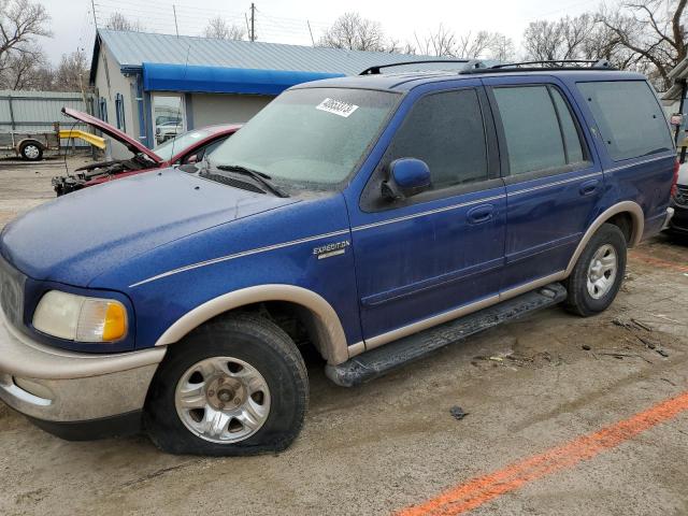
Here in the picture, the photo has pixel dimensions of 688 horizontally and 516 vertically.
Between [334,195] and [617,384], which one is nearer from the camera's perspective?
[334,195]

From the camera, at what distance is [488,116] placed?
360 cm

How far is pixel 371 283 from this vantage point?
3035 millimetres

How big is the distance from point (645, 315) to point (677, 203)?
9.95ft

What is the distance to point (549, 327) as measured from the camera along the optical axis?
4.63 metres

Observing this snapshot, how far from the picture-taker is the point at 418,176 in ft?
9.68

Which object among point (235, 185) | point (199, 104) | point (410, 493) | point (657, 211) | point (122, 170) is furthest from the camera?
point (199, 104)

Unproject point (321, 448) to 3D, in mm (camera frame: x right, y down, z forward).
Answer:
(-118, 1024, 2994)

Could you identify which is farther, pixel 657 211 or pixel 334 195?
pixel 657 211

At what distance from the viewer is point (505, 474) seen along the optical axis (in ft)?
9.11

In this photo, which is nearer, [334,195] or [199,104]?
[334,195]

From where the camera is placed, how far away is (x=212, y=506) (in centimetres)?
255

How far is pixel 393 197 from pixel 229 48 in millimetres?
20413

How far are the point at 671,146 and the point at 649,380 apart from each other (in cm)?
229

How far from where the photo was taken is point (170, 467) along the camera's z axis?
111 inches

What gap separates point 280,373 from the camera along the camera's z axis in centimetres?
277

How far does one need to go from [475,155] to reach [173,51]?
60.6ft

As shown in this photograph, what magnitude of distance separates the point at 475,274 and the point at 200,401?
73.0 inches

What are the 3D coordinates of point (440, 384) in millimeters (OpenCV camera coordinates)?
(637, 836, 3689)

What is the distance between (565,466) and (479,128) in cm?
203

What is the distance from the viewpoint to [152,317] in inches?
94.3

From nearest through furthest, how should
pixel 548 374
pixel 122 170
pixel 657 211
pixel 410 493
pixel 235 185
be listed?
pixel 410 493, pixel 235 185, pixel 548 374, pixel 657 211, pixel 122 170

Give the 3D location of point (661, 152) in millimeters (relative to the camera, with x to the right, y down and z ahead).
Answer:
(2732, -911, 4797)
